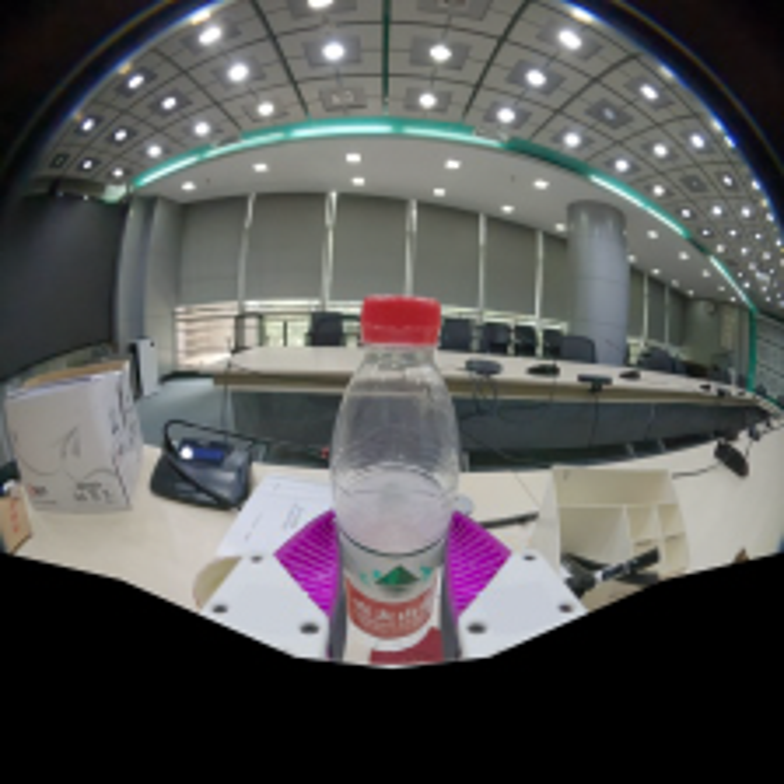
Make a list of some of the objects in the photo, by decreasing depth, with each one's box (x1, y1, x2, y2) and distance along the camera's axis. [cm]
1. black office chair: [514, 326, 539, 357]; 507.0 cm
2. black office chair: [542, 329, 564, 357]; 506.2 cm
3. black office chair: [480, 322, 511, 354]; 488.8 cm
4. black office chair: [441, 318, 472, 354]; 456.0 cm
5. black office chair: [231, 312, 266, 354]; 427.1 cm
6. black office chair: [304, 312, 346, 346]; 426.5 cm
7. black office chair: [560, 336, 595, 364]; 274.6 cm
8. white paper sheet: [217, 476, 332, 556]; 40.6 cm
9. beige plastic desk organizer: [532, 466, 690, 578]; 28.1 cm

